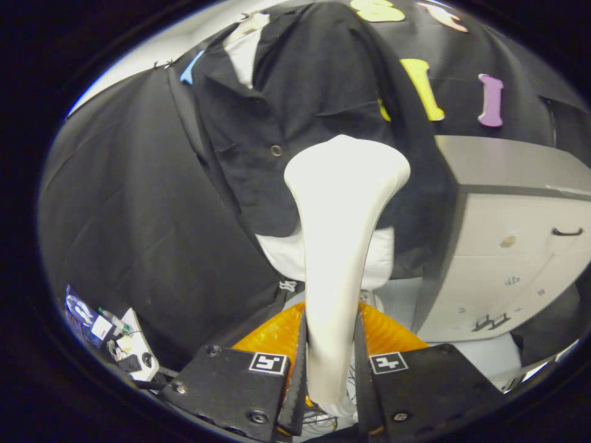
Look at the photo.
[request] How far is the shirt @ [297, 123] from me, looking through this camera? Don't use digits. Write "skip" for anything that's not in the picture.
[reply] twenty-seven centimetres
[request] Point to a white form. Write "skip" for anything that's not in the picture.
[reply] [279, 252]
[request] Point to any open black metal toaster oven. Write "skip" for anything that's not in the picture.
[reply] skip
